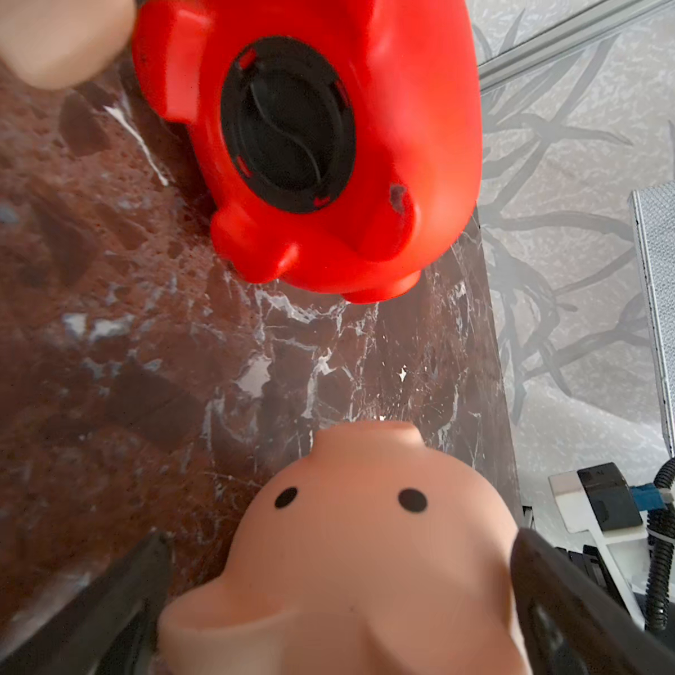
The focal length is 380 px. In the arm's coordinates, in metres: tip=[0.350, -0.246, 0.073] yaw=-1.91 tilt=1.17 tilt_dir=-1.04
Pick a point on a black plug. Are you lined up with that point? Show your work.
Black plug: at (286, 125)
Going straight down, the gripper lands at: (336, 549)
Error right in the picture ≈ -0.023 m
Error up in the picture ≈ 0.107 m
Picture right, in the arm's axes = (cos(yaw), sin(yaw)) = (cos(-1.91), sin(-1.91)) = (-0.333, -0.943)
Picture up, in the arm's axes = (-sin(yaw), cos(yaw)) = (0.943, -0.333)
Move = error right × picture right + error up × picture up = -0.023 × (-0.333, -0.943) + 0.107 × (0.943, -0.333) = (0.109, -0.014) m
New position = tip + move = (0.350, -0.246) + (0.109, -0.014) = (0.459, -0.260) m
Distance to move = √(0.109² + (-0.014)²) = 0.110 m
Lined up (within 0.02 m)? 0.110 ≥ 0.02, so no
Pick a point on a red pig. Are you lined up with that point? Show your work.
Red pig: at (413, 116)
Going straight down, the gripper lands at: (336, 549)
Error right in the picture ≈ -0.011 m, after correcting for the viewing angle (in raw pixels, the point is right of the landing spot)
Error up in the picture ≈ 0.101 m
Picture right, in the arm's axes = (cos(yaw), sin(yaw)) = (cos(-1.91), sin(-1.91)) = (-0.333, -0.943)
Picture up, in the arm's axes = (-sin(yaw), cos(yaw)) = (0.943, -0.333)
Move = error right × picture right + error up × picture up = -0.011 × (-0.333, -0.943) + 0.101 × (0.943, -0.333) = (0.099, -0.023) m
New position = tip + move = (0.350, -0.246) + (0.099, -0.023) = (0.449, -0.269) m
Distance to move = √(0.099² + (-0.023)²) = 0.102 m
Lined up (within 0.02 m)? 0.102 ≥ 0.02, so no
